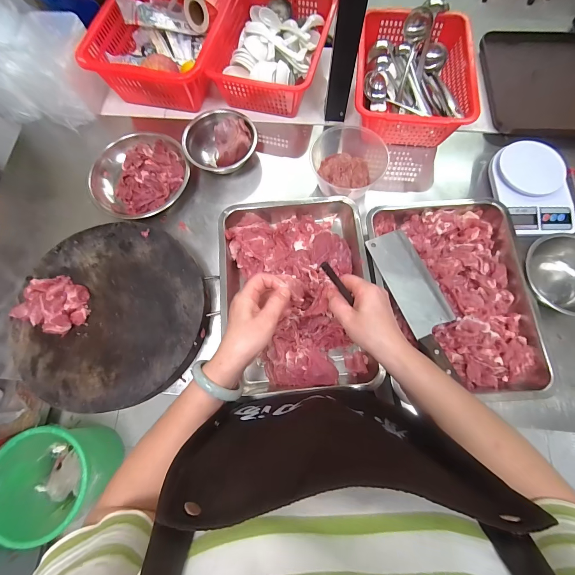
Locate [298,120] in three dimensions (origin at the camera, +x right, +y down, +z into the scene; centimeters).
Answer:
(2.5, -37.5, 65.1)

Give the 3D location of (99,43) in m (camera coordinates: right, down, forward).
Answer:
(-0.391, -0.508, 0.601)

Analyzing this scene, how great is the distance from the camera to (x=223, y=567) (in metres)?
0.169

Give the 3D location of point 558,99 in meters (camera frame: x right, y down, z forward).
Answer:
(0.619, -0.430, 0.662)

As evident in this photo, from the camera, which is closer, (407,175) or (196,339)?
(196,339)

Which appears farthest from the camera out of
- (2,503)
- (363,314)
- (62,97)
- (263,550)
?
(2,503)

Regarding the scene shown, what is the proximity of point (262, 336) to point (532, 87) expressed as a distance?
824mm

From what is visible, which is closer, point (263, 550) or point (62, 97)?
point (263, 550)

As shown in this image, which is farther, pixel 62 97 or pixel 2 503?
pixel 2 503

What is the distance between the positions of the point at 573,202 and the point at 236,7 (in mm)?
803

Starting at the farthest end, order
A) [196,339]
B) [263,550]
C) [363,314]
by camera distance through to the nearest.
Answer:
[196,339], [363,314], [263,550]

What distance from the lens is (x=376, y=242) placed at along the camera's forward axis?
517 millimetres

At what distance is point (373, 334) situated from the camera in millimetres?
317

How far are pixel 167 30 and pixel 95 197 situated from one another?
42.5 centimetres

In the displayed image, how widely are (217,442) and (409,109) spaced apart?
705mm

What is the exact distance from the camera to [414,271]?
1.655ft

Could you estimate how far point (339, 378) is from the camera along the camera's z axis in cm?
50.0

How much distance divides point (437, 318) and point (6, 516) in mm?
1411

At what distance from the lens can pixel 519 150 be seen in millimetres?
565

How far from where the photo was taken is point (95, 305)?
51.5 centimetres

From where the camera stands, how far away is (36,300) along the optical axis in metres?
0.490

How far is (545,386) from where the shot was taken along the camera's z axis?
456mm

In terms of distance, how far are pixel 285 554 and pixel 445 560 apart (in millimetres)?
91
